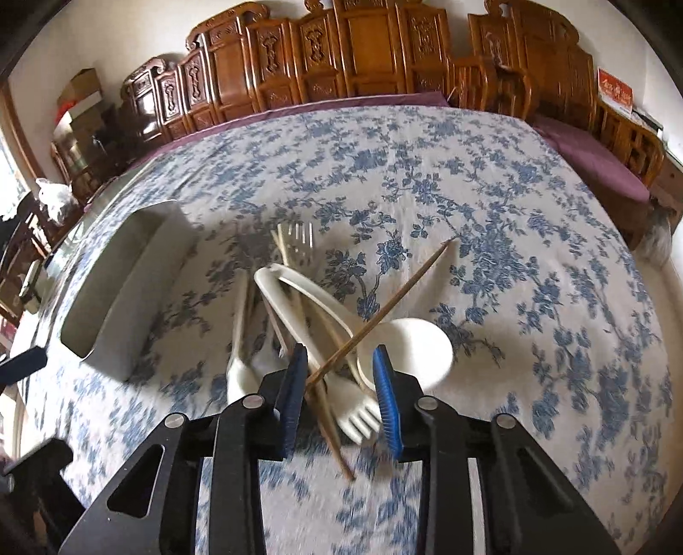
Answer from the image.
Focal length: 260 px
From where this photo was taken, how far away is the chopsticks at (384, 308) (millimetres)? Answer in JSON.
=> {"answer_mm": 188}
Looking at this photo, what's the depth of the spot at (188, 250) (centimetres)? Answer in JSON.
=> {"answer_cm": 26.9}
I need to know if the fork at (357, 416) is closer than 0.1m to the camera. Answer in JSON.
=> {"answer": false}
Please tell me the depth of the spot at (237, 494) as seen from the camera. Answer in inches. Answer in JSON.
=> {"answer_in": 1.6}
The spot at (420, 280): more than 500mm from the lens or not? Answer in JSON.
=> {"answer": false}
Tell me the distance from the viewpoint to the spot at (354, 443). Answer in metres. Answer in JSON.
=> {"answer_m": 0.140}
